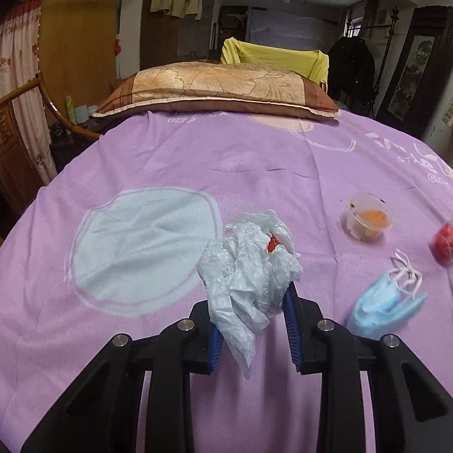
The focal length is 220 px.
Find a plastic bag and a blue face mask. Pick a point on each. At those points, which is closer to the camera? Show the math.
Plastic bag: at (245, 279), depth ≈ 10.0 cm
Blue face mask: at (388, 302), depth ≈ 13.3 cm
Compare the depths: 10.0 < 13.3
Closer: plastic bag
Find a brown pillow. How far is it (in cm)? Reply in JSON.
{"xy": [196, 86], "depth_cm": 38.4}
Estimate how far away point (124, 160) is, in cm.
25.7
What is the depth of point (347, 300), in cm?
16.4
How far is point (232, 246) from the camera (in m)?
0.110
